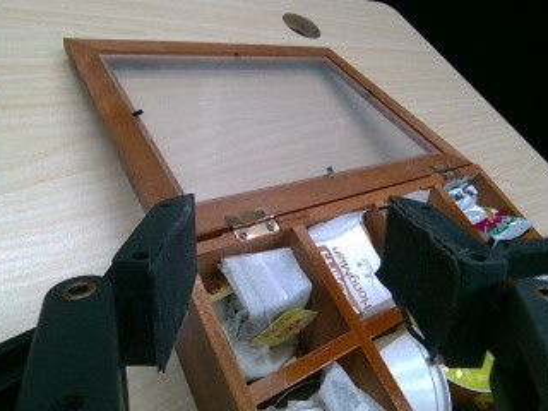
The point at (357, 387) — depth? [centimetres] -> 16.6 centimetres
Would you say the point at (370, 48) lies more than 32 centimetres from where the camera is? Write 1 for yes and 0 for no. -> 1
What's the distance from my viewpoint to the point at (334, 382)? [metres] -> 0.158 metres
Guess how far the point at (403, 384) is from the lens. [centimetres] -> 17.2 centimetres
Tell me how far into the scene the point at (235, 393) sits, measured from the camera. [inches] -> 5.2 inches
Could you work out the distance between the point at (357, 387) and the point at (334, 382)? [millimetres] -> 15 millimetres
